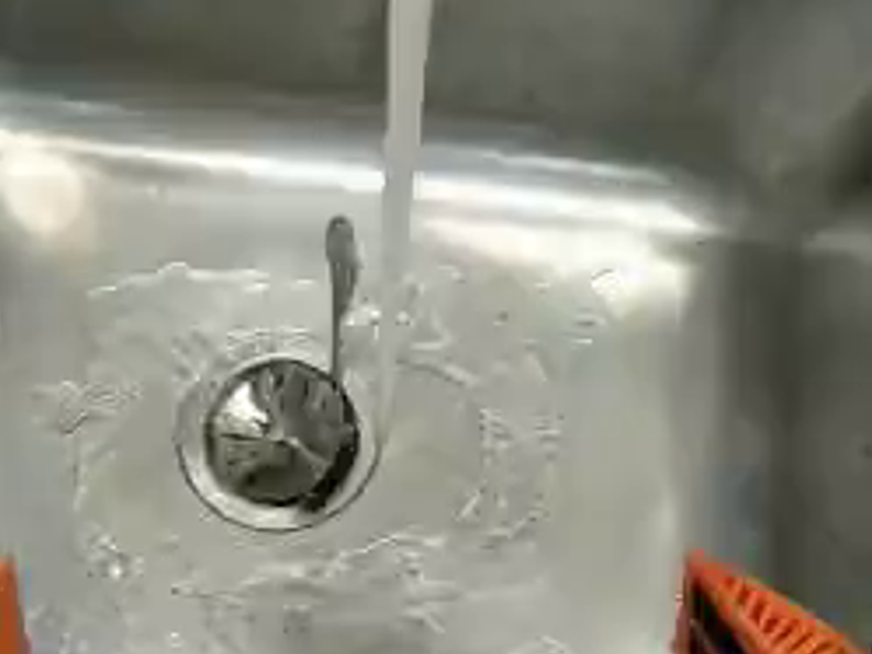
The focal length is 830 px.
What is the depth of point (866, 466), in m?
0.35
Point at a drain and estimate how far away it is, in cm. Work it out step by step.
Pixel: (278, 449)
Endpoints: (191, 485), (354, 404)
Size in pixels = √((354 − 191)² + (485 − 404)²) = 182 px
Real size ≈ 10.2 cm
Distance = focal length × real size / size in pixels = 830 × 10.2 / 182 = 46.5 cm
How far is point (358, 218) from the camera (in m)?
0.49
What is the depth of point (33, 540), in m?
0.45
